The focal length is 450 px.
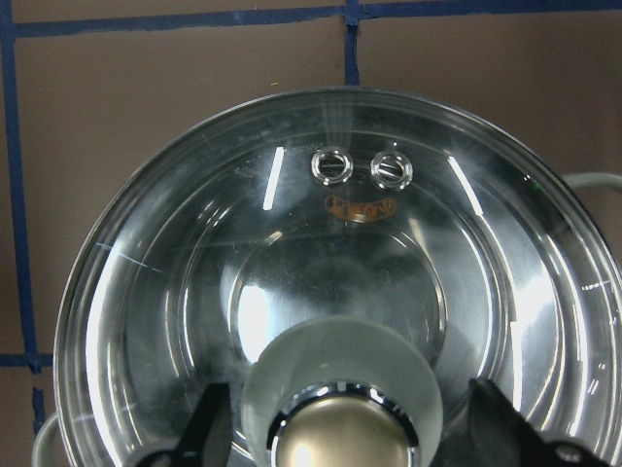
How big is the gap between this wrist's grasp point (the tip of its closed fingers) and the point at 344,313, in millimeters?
123

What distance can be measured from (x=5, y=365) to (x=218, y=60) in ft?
0.901

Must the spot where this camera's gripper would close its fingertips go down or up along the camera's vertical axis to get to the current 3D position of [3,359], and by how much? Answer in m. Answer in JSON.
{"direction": "down", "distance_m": 0.037}

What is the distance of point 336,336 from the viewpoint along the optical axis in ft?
0.482

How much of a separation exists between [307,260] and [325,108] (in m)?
0.115

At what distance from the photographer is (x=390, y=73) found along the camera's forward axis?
310 millimetres

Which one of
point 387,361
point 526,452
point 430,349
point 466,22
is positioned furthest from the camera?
point 466,22

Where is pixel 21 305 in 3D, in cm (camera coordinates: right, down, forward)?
(-21.5, 5.3, 33.2)

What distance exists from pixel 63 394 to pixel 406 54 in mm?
280

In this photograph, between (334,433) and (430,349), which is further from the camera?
(430,349)

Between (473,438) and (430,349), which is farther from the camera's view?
(430,349)

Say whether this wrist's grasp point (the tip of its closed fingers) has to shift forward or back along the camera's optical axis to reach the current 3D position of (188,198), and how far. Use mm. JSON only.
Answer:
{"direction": "forward", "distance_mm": 45}

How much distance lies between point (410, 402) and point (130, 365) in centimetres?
13.6

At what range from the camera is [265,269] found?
0.282m

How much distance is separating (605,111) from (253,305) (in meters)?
0.271

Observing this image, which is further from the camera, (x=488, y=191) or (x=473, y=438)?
(x=488, y=191)

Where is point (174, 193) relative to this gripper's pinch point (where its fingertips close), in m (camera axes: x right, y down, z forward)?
(-0.072, -0.075, 0.035)

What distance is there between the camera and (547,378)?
0.684 ft

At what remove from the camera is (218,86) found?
315mm

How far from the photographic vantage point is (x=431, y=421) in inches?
5.82

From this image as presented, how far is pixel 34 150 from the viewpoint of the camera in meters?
0.323

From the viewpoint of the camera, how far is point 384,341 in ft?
0.485

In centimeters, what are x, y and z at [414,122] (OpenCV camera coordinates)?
(4.3, -4.7, 19.1)

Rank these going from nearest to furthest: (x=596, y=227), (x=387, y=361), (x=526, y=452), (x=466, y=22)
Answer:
(x=526, y=452), (x=387, y=361), (x=596, y=227), (x=466, y=22)

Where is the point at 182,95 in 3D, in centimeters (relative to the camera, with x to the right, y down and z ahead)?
(-9.1, -9.6, 31.6)

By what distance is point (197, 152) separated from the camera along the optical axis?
0.189 metres

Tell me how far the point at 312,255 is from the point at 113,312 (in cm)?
12.2
